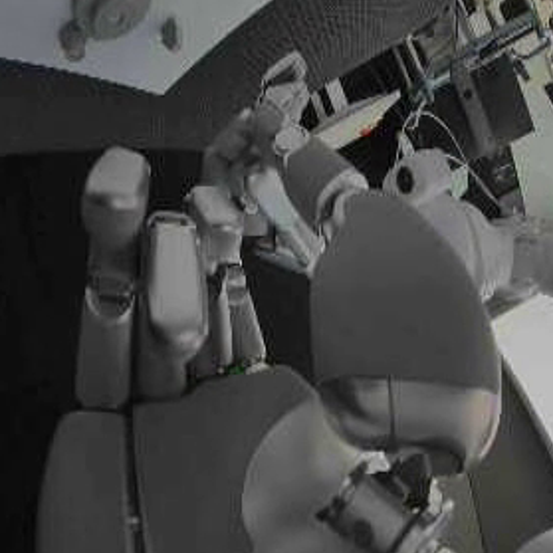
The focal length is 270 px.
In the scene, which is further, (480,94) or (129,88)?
(480,94)

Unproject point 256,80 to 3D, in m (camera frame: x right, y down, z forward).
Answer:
(-0.033, -0.271, 0.407)

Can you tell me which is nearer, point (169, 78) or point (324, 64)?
point (169, 78)

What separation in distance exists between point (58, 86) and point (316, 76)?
0.496 metres

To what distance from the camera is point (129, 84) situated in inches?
9.38

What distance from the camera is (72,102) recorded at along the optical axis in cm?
20.6

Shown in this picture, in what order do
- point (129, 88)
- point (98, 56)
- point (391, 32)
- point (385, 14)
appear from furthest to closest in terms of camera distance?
point (391, 32) > point (385, 14) > point (129, 88) > point (98, 56)

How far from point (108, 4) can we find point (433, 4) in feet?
1.889

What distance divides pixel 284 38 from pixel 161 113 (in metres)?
0.206

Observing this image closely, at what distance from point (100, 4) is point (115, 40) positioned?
0.061 meters

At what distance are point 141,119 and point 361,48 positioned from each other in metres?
0.458

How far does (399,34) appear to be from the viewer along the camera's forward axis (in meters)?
0.459

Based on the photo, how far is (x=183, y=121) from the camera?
416 mm

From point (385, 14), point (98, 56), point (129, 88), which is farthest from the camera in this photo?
point (385, 14)

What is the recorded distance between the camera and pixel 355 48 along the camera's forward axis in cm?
45.2

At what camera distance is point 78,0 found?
10.5 cm

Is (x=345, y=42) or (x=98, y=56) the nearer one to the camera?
(x=98, y=56)

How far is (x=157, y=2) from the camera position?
157 mm

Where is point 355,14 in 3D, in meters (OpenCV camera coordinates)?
(0.131, -0.323, 0.323)

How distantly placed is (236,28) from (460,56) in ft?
3.840

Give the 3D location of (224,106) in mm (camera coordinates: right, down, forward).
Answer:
(-95, -250, 442)

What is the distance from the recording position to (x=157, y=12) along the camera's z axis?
0.168 metres

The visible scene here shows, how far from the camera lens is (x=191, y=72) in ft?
0.945
